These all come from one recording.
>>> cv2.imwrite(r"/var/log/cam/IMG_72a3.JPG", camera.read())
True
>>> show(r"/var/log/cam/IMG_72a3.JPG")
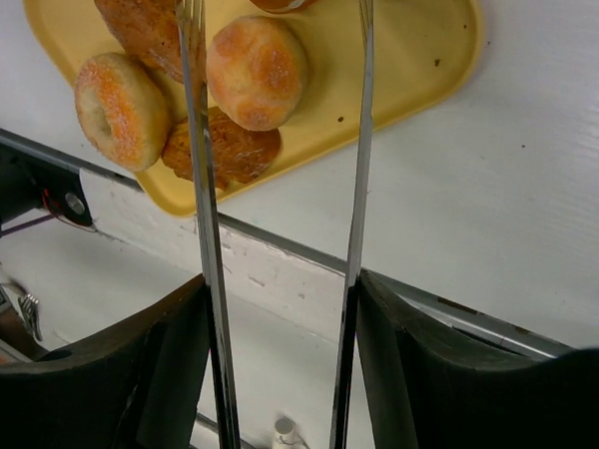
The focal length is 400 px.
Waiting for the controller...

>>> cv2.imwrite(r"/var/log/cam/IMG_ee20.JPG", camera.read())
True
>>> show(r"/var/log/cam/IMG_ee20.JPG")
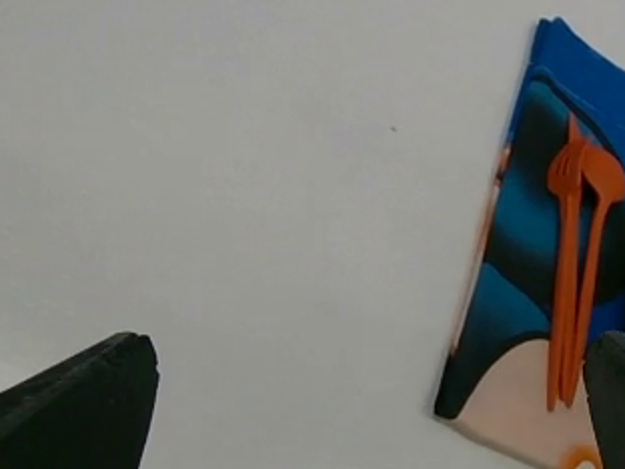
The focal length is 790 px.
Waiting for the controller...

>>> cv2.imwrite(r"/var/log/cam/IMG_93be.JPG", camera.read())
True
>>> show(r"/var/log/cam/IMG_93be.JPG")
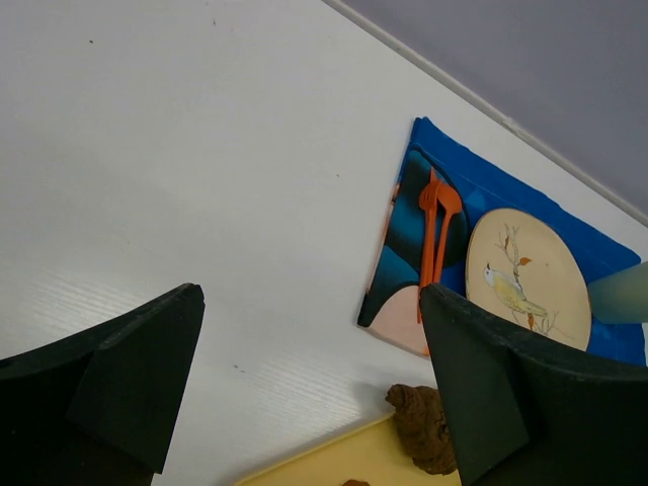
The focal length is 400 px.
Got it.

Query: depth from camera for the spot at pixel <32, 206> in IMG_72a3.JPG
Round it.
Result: approx. 48 centimeters
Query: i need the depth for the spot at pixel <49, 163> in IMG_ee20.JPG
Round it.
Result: approx. 37 centimeters
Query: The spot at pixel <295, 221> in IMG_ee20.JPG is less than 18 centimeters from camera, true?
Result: nope
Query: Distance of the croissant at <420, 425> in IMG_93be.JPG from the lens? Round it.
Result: approx. 33 centimeters
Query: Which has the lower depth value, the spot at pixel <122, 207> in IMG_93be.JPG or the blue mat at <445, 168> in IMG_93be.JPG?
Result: the spot at pixel <122, 207> in IMG_93be.JPG
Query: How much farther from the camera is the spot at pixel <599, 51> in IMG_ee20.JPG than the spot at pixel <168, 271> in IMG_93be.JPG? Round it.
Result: 21 centimeters
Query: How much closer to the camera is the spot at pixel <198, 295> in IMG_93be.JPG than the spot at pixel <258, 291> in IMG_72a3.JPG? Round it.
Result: 24 centimeters
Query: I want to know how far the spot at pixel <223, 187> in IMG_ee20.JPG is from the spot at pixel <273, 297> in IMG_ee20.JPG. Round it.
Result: approx. 6 centimeters
